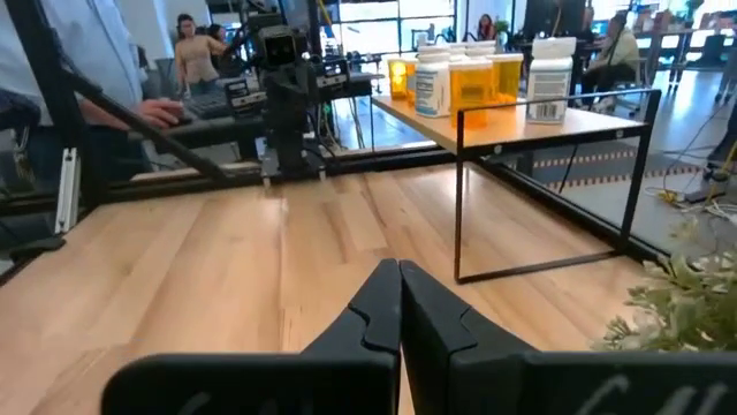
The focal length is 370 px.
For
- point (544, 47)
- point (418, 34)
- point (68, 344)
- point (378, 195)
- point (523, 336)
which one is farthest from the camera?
point (418, 34)

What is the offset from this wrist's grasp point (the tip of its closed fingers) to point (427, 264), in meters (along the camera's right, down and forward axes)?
(0.059, 0.043, 0.308)

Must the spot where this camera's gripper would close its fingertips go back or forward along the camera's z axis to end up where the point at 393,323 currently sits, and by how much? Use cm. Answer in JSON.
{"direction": "back", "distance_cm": 4.1}

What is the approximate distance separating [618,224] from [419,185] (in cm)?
29.5

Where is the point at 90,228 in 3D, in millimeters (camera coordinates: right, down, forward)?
(-411, 29, 553)

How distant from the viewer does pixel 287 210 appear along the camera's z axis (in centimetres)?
57.6

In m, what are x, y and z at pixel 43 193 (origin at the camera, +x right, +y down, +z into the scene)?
(-0.591, -0.030, 0.679)

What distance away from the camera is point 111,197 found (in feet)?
2.175

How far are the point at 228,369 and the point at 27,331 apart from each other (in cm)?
45.0

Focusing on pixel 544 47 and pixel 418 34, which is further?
pixel 418 34

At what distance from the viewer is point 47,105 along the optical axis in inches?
23.62

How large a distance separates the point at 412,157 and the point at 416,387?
2.193 feet

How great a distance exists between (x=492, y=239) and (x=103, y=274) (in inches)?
18.30

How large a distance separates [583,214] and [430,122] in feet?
0.766

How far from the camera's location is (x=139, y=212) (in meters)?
0.599

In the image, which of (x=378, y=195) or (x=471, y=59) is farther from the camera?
(x=378, y=195)

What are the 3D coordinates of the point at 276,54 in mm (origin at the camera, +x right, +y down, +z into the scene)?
(-126, -219, 529)

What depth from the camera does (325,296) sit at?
1.233 ft

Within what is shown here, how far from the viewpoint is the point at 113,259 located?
0.462m

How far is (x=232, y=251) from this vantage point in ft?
1.537

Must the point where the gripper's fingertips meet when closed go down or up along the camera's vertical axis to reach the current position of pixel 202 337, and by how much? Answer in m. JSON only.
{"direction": "down", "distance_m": 0.095}

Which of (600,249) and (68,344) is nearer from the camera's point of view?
(68,344)

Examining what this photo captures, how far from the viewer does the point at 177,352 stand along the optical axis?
1.034 feet

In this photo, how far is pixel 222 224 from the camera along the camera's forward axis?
54.5 cm

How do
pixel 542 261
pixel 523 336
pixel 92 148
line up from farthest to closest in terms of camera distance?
pixel 92 148
pixel 542 261
pixel 523 336

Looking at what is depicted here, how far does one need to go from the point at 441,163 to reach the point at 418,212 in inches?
9.11

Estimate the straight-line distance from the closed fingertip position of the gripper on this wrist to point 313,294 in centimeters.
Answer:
28.7
